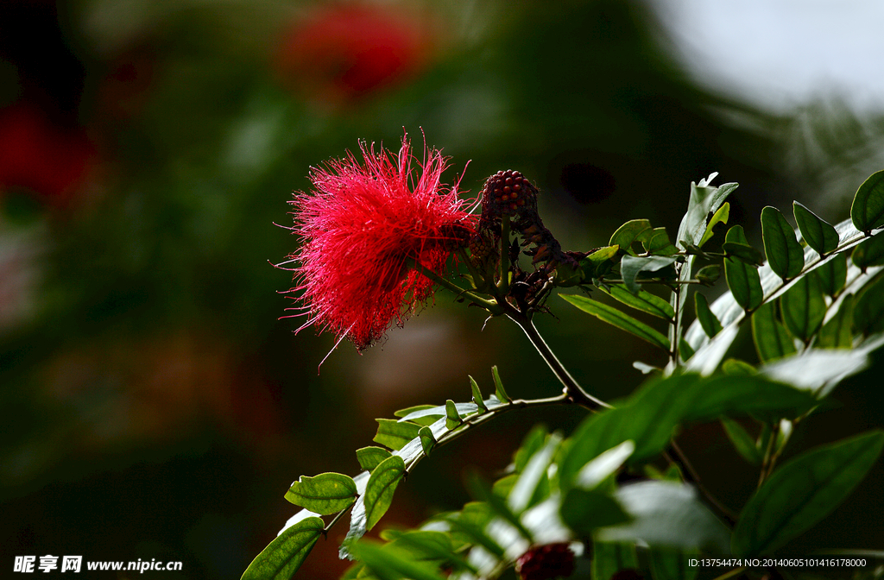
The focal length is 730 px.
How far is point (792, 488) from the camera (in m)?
0.123
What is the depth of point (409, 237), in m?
0.190
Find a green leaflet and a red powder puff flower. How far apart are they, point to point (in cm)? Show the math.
Green leaflet: at (619, 320), depth ≈ 19.3 cm
Red powder puff flower: at (374, 241), depth ≈ 19.1 cm
Offset in the image plane ≈ 6.8 cm
Depth offset = 19.3 − 19.1 = 0.2 cm
Total distance = √(offset in the image plane² + depth offset²) = √(6.8² + 0.2²) = 6.8 cm
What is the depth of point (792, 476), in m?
0.123
